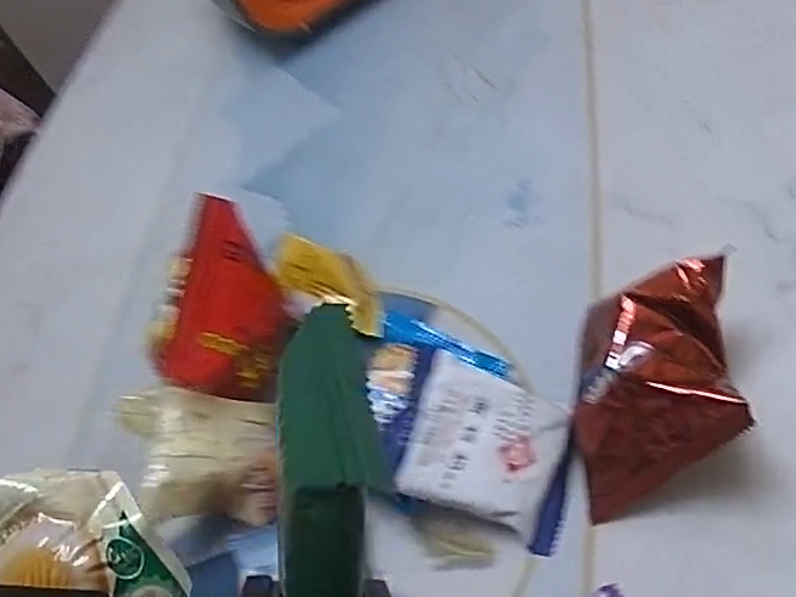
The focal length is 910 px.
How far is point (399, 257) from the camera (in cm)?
48.4
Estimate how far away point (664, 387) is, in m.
0.314
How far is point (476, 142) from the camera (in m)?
0.510
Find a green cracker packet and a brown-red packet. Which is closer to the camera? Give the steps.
Green cracker packet: at (331, 523), depth ~ 10.3 cm
Brown-red packet: at (661, 401), depth ~ 31.5 cm
Comparison: 10.3 < 31.5
Closer: green cracker packet
